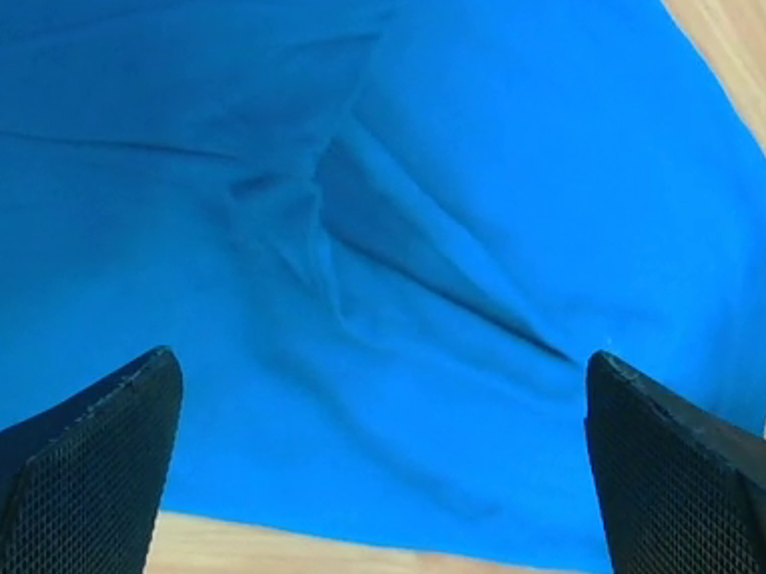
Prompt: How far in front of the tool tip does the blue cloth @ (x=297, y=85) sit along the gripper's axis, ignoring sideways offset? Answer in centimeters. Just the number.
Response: 7.3

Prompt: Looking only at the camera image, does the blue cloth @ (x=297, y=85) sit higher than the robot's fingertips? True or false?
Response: true

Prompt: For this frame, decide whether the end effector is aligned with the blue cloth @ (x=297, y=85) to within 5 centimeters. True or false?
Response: true

